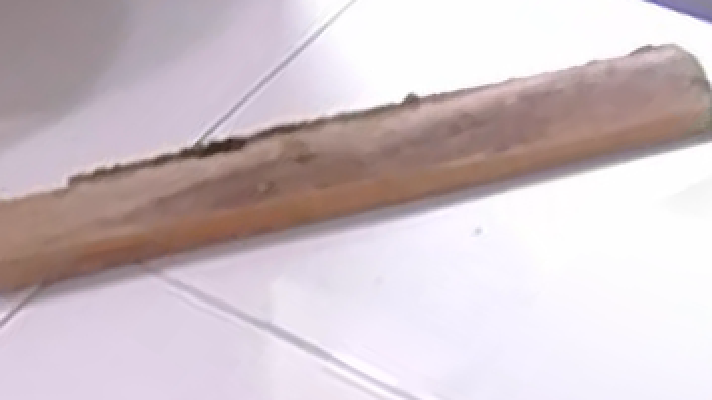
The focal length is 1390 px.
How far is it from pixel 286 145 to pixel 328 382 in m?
0.15

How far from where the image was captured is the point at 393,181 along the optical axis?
796mm

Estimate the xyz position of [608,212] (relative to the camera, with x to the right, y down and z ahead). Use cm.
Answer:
(15.0, 0.7, 83.0)

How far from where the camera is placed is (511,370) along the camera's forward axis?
0.76 metres

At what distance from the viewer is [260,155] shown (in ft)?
2.59

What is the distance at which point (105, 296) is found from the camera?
741mm

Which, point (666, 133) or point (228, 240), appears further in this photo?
point (666, 133)

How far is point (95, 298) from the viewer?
74.1 centimetres

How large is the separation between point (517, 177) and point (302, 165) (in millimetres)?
133

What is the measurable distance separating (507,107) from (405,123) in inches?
2.46

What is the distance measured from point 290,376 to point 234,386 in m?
0.03

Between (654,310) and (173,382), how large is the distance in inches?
11.24

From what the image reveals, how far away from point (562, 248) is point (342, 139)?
0.14m

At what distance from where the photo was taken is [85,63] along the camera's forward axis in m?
1.02

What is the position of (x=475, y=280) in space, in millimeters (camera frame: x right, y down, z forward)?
(68, 46, 792)

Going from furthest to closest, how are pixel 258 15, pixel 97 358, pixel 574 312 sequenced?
pixel 258 15 > pixel 574 312 > pixel 97 358

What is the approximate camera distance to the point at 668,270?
0.82m

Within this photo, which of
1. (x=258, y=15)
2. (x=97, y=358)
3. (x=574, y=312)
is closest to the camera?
(x=97, y=358)

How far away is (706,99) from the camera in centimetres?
85.6

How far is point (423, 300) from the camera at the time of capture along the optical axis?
0.78 metres

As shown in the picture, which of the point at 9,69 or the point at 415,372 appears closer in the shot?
the point at 415,372

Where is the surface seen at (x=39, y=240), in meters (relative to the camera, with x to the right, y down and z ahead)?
(-0.171, 0.022, 0.748)

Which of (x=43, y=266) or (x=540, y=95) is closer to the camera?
(x=43, y=266)
